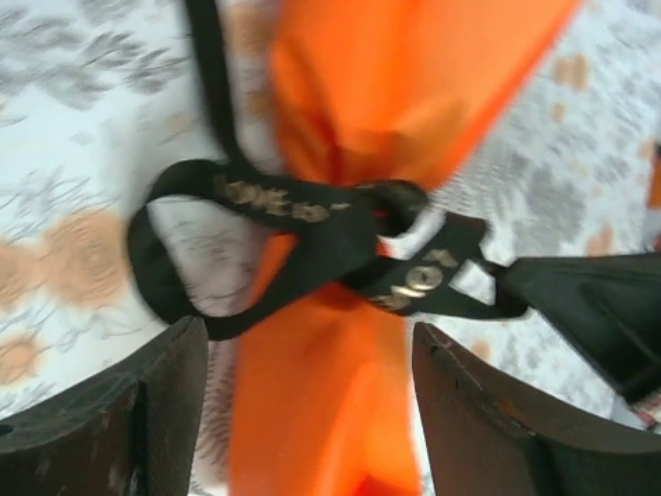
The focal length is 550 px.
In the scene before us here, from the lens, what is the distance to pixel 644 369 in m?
0.264

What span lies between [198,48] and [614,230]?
0.594 meters

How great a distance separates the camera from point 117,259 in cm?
25.7

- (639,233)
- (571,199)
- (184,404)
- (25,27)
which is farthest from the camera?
(639,233)

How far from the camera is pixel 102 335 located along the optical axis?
0.256 m

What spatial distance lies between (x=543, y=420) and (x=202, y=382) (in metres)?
0.091

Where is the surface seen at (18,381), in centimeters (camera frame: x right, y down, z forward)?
(-13.8, 5.9, 23.2)

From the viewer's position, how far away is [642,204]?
743mm

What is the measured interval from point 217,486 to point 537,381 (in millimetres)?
407

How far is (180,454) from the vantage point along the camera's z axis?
0.118m

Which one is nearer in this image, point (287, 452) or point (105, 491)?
point (105, 491)

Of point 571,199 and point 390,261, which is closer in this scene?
point 390,261

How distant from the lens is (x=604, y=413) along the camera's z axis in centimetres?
76.9

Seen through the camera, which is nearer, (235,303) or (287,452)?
(287,452)

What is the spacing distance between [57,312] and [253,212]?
0.329 feet

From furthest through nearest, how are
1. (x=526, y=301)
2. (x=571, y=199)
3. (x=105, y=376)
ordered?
(x=571, y=199) > (x=526, y=301) > (x=105, y=376)

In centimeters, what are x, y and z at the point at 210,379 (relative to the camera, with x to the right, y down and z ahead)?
(-6.8, 7.4, 30.3)

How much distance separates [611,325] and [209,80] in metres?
0.233

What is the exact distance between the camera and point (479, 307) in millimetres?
274

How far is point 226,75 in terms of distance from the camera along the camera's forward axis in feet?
0.931

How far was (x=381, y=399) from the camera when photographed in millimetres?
247

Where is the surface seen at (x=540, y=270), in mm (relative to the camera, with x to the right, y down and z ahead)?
(103, 11, 272)

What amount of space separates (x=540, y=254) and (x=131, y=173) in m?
0.434
